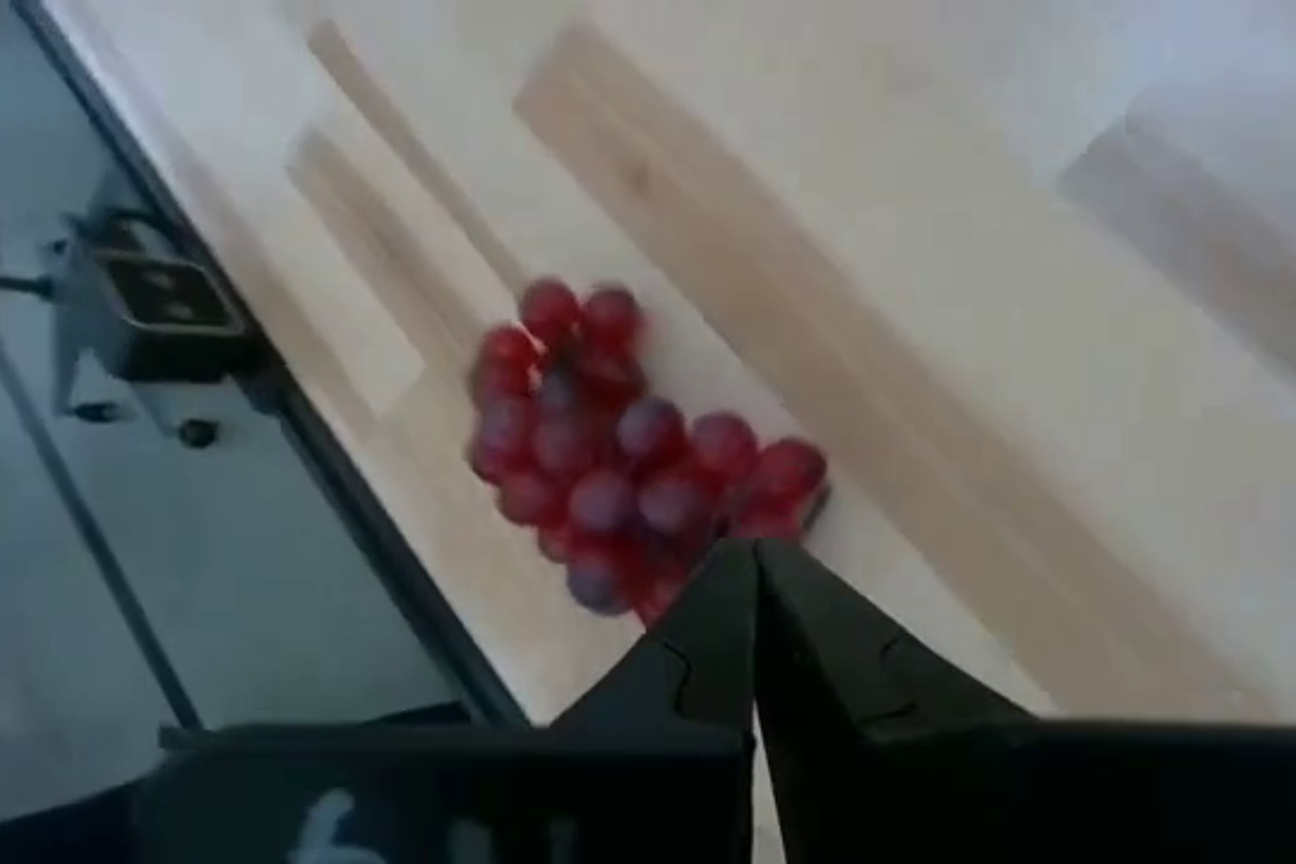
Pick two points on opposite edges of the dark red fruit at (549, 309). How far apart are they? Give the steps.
True size ≈ 1.9 cm
Opposite edges: (528, 288), (572, 332)
Apparent size = √((572 − 528)² + (332 − 288)²) = 62 px
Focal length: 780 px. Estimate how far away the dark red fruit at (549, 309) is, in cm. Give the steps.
Depth = focal length × true size / apparent size = 780 × 1.9 / 62 = 23.9 cm
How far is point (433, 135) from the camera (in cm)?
27.9
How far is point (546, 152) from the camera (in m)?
0.26
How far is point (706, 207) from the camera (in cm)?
23.3
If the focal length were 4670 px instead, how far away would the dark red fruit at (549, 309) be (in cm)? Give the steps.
Depth = focal length × true size / apparent size = 4670 × 1.9 / 62 = 143.1 cm
